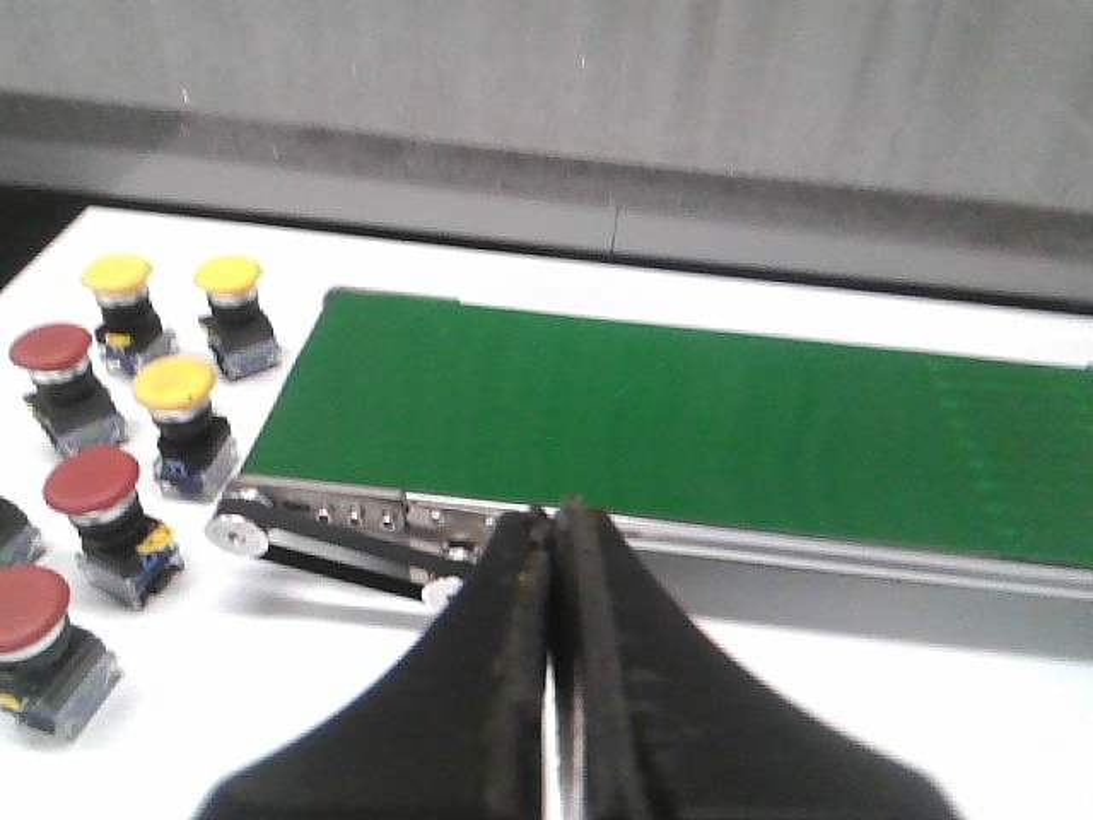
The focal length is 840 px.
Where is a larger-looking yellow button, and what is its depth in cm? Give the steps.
Pixel: (226, 274)
Edges: (195, 275), (258, 275)
Span in pixels = 258 - 195 = 63 px
Actual span ≈ 3.6 cm
Distance = focal length · actual span / span in pixels = 840 · 3.6 / 63 = 48.0 cm
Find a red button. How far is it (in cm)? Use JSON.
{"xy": [93, 479], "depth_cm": 36.5}
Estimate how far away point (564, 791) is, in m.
0.105
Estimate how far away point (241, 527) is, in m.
0.361
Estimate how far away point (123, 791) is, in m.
0.342
